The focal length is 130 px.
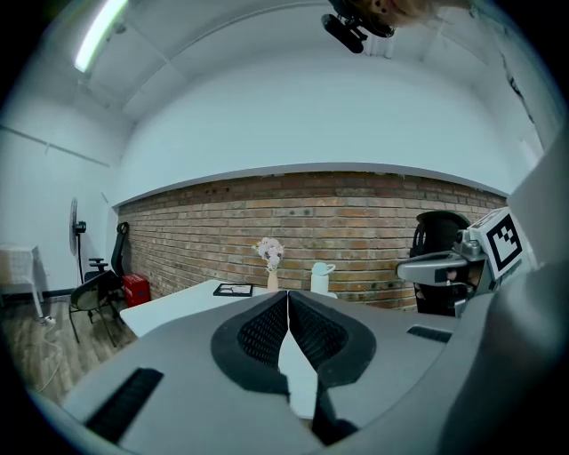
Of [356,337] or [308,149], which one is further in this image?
[308,149]

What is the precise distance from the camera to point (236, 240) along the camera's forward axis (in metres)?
0.816

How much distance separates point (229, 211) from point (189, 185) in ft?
1.401

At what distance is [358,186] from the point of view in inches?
27.41

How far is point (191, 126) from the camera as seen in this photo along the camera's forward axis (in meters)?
0.844

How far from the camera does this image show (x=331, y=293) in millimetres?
656

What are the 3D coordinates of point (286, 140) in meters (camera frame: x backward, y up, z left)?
(-0.651, 0.462, -0.008)

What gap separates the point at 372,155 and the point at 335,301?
744 millimetres

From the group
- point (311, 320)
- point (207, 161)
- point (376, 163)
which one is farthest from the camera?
point (207, 161)

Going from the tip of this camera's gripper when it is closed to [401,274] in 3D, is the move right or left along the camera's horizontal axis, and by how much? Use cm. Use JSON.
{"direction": "right", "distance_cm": 15.8}

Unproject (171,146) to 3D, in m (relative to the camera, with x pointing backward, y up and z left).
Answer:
(-0.883, 0.726, 1.028)

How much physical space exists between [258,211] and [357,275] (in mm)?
678

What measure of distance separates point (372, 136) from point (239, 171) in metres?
0.765

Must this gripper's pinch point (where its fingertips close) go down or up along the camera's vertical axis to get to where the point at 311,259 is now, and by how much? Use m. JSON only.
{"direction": "down", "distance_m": 0.126}

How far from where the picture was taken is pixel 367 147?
1.848ft

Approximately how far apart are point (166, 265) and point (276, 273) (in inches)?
41.27

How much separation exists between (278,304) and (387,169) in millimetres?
827

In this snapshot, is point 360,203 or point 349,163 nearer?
point 349,163

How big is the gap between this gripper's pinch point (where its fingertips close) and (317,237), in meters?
0.633

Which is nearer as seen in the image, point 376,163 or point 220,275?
point 376,163

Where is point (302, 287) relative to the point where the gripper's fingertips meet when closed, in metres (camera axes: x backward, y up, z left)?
(-0.598, -0.289, -0.090)

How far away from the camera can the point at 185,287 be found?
2.875 ft

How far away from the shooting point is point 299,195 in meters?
0.762

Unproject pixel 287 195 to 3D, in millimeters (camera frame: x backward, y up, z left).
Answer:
(-776, 185, -14)

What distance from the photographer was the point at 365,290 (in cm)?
63.6

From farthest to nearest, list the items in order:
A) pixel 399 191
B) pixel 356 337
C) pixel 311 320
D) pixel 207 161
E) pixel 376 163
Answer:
pixel 207 161
pixel 399 191
pixel 376 163
pixel 311 320
pixel 356 337

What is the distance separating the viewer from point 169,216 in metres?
0.979
